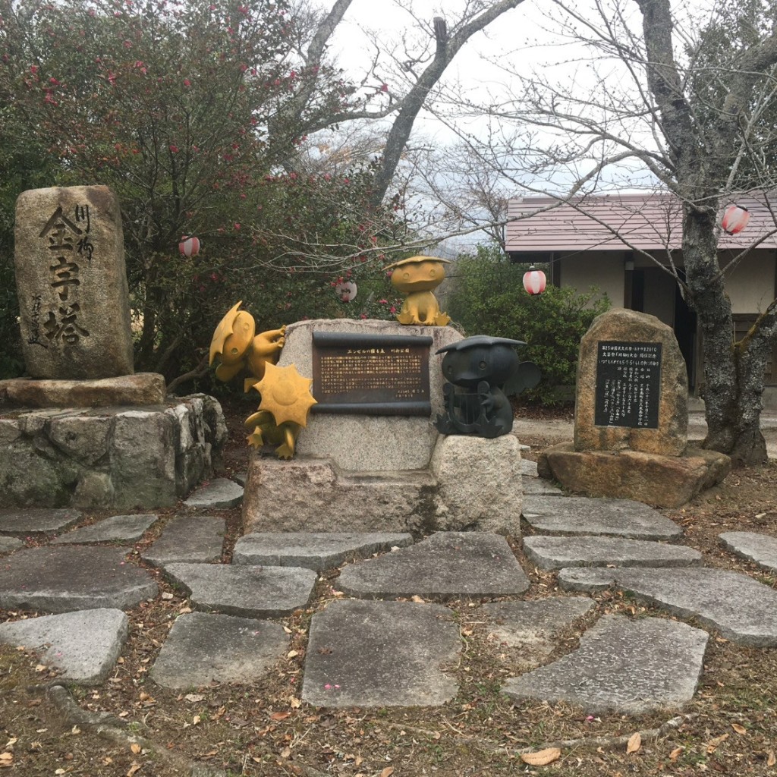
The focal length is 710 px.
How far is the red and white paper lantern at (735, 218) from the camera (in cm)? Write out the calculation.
Endpoints: (739, 206), (730, 235)
True size ≈ 31.3 cm
Apparent size = √((739 − 730)² + (235 − 206)²) = 30 px
Depth = focal length × true size ÷ apparent size = 710 × 31.3 ÷ 30 = 740.8 cm
